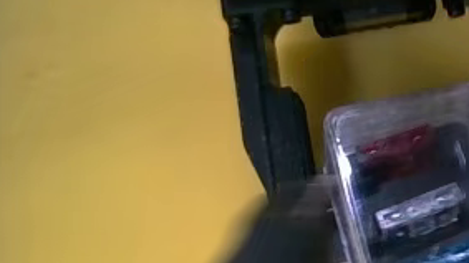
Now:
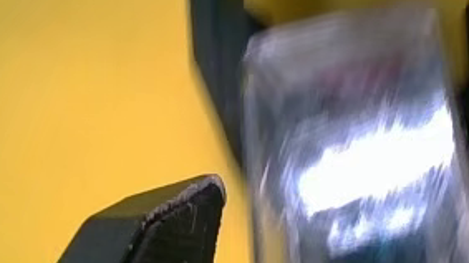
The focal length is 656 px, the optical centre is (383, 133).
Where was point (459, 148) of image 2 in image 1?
moved
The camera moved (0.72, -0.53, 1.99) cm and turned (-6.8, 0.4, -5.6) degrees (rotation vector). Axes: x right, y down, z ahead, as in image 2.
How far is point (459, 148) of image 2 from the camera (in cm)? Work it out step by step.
Match in image 1: it moved, so can't triangulate
Depth ≈ 13.2 cm
